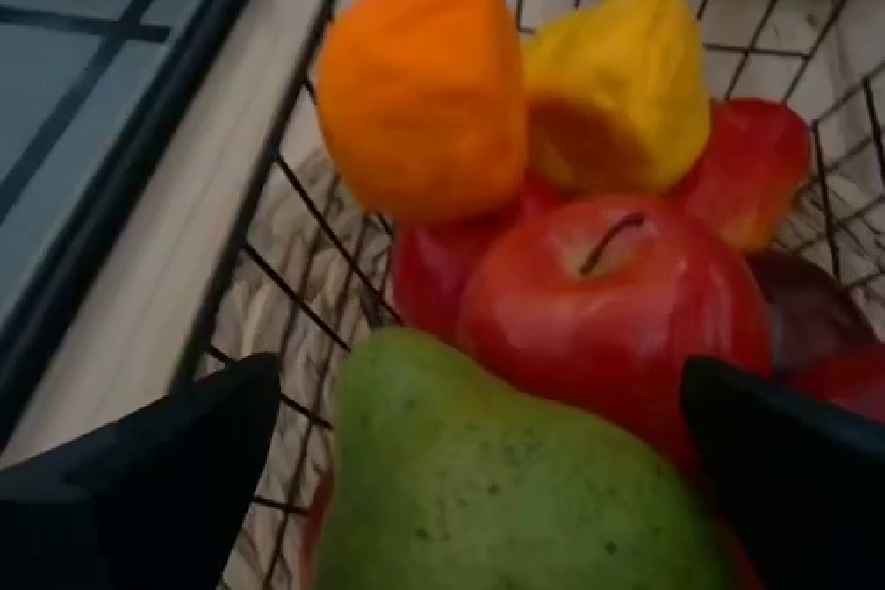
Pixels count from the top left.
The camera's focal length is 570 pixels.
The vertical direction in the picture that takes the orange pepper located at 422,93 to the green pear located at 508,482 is down.
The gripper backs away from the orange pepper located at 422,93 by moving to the right.
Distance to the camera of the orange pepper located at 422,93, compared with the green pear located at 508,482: farther.
